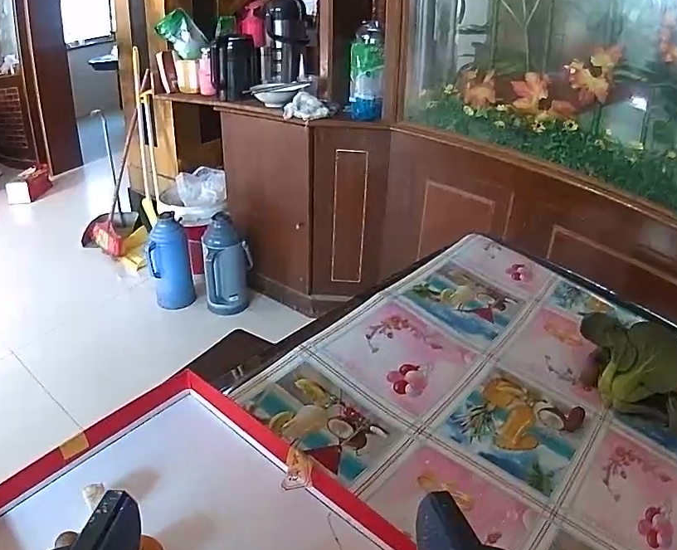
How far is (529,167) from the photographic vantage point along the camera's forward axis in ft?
4.28

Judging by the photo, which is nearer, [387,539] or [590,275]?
[387,539]

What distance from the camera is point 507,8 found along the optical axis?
1.24m

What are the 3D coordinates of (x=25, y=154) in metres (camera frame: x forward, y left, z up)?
(3.357, 2.353, 1.033)

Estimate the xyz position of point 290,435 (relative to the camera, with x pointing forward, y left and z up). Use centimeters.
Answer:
(42.8, 4.1, -13.9)

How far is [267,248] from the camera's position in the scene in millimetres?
1858

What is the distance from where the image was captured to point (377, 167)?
160.1 centimetres

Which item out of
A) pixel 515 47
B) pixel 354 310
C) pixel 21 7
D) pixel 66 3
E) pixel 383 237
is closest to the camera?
pixel 354 310

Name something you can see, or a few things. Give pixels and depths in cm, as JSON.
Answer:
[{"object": "red-rimmed white tray", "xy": [200, 465], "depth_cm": 38.1}, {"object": "fruit-patterned cloth", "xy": [640, 508], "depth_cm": 37.5}]

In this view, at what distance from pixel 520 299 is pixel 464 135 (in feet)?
2.97

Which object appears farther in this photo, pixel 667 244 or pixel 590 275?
pixel 590 275

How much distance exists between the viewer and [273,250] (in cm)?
185.4

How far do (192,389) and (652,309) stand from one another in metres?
1.26

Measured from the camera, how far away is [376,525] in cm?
33.7

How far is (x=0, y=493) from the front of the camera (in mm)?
306

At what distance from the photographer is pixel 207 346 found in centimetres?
169.7

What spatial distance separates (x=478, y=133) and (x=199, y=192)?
1.12 meters

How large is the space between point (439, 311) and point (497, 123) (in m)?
0.96
